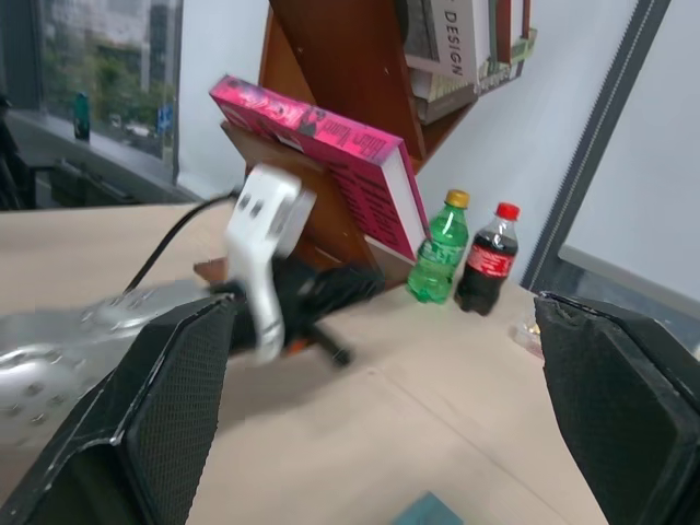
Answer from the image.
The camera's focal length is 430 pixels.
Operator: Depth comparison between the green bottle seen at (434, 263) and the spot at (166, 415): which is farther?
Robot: green bottle seen at (434, 263)
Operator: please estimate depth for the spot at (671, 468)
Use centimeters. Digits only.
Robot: 6
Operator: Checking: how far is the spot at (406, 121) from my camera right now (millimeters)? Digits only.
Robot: 499
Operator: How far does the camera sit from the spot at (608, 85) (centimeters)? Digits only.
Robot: 73
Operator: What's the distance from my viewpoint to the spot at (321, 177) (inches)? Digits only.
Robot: 17
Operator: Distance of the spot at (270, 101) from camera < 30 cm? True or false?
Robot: False
